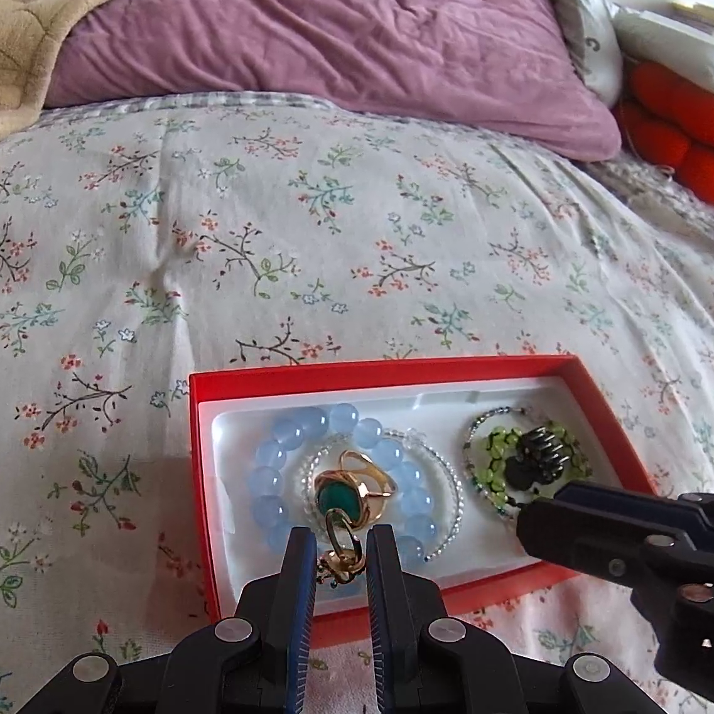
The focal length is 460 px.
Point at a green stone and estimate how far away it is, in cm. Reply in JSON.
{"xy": [336, 494], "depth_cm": 15.0}
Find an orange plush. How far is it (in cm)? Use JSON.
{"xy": [678, 125], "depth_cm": 53.6}
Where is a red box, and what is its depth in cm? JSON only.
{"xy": [242, 384], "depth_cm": 16.7}
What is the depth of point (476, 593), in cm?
14.2
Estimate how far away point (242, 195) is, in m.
0.285
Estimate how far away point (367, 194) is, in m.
0.311
